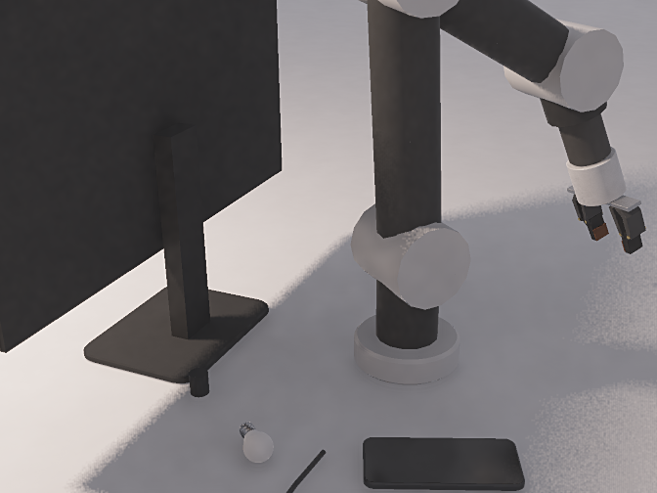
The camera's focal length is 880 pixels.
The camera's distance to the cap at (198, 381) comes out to 1016 millimetres.
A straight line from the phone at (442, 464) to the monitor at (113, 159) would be 481 millimetres long.
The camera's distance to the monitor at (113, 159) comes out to 970 millimetres.
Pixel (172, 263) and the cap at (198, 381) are 161 millimetres apart.
